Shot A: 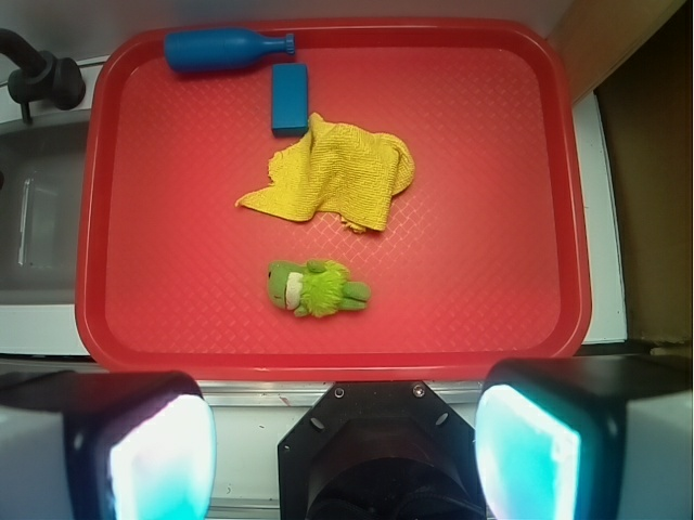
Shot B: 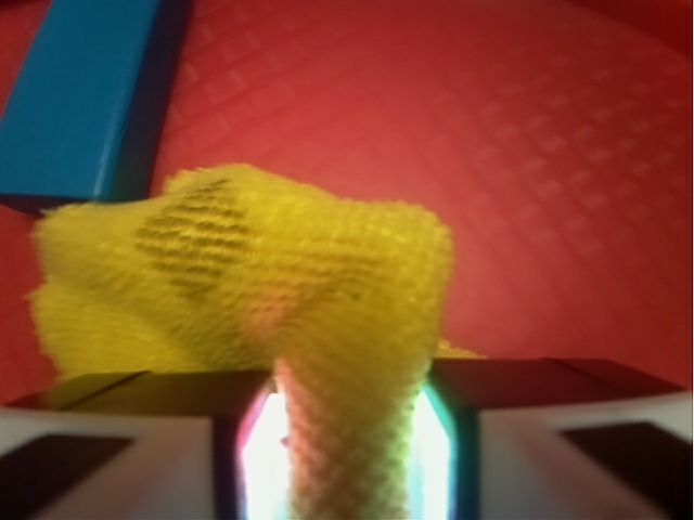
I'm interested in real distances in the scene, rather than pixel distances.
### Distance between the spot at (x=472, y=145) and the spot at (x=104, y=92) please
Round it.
0.09 m

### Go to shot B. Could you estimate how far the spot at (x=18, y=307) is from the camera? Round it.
0.08 m

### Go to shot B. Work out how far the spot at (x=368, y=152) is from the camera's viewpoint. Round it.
0.09 m

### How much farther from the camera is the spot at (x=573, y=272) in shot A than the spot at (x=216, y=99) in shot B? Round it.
0.19 m

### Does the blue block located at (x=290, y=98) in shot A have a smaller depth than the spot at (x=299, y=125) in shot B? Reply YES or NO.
NO

